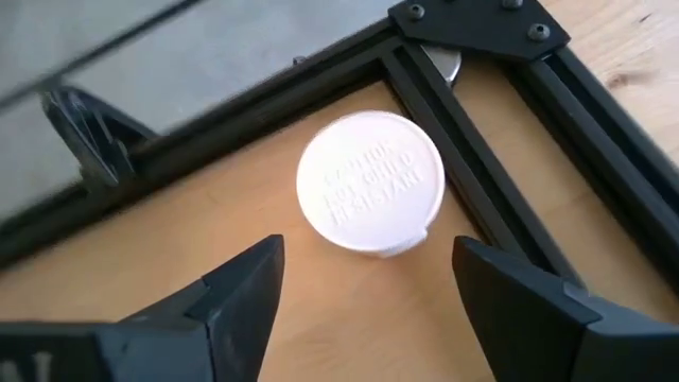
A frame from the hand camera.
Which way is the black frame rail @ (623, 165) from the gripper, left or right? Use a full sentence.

Measured against the claw, the black frame rail @ (623, 165) lies right.

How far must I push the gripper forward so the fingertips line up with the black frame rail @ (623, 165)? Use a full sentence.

The approach-axis offset between the TCP and the black frame rail @ (623, 165) is 0.036 metres.

